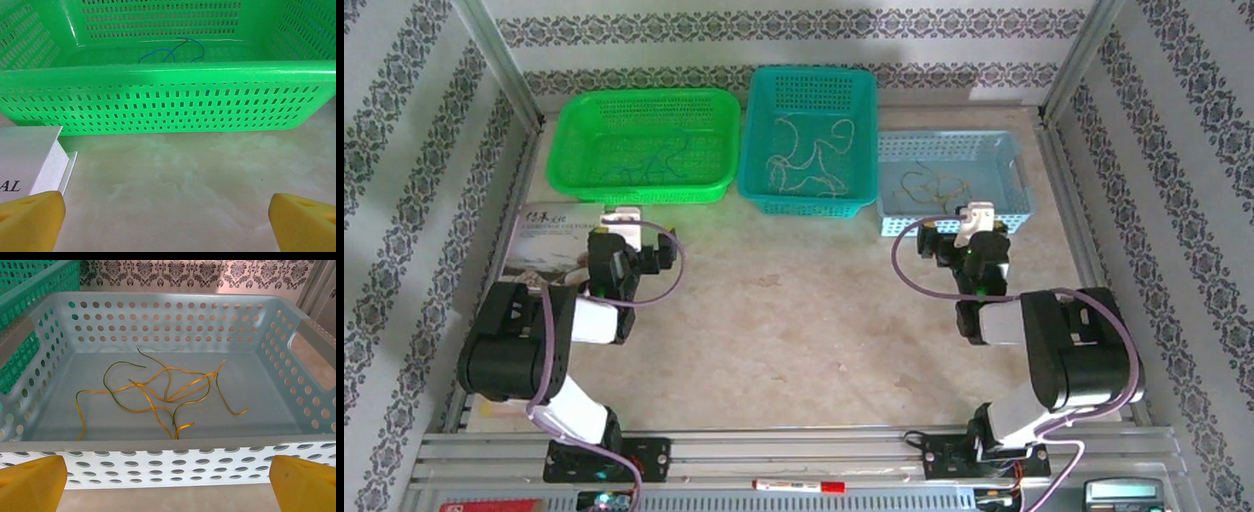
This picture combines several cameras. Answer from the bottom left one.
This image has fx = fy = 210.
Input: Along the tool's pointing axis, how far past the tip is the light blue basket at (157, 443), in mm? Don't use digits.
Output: fifteen millimetres
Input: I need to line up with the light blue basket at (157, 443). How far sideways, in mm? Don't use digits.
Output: left six millimetres
